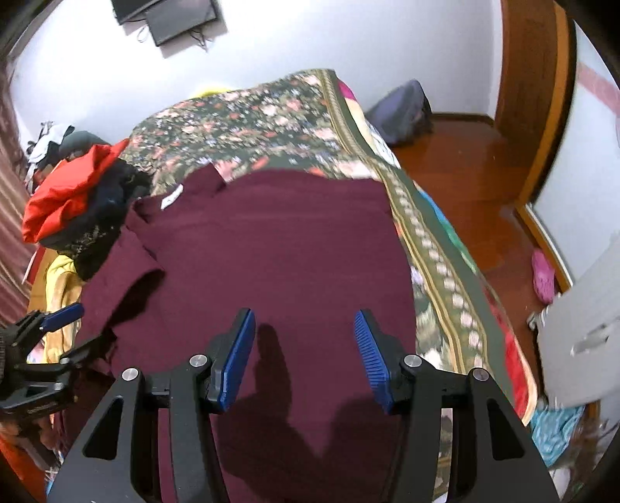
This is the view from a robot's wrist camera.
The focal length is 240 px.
depth of point (385,158) relative to point (383,404), how much more
[centimeters]
Answer:
50.0 centimetres
depth of point (250,82) relative to point (344,88), how much more
[centimeters]
Answer:
52.7 centimetres
Guess how far point (486,288) is from the lens. [centimeters]
Answer:
17.3 centimetres
Tell me the distance between point (272,317) and point (486,288). [centimeters]
Answer:
19.3 centimetres
Is point (272,317) less than 30 centimetres out from the lens?
Answer:
yes
Estimate how far from the lens point (481,324) is. [centimeters]
Answer:
14.2 centimetres
